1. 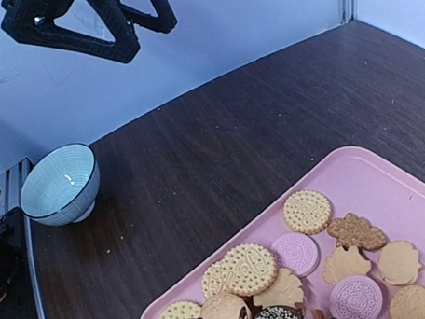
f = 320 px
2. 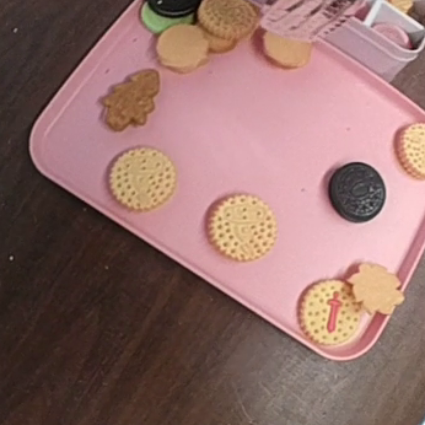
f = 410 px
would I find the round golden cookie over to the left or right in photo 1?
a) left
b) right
b
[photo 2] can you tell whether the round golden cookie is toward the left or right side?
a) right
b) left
b
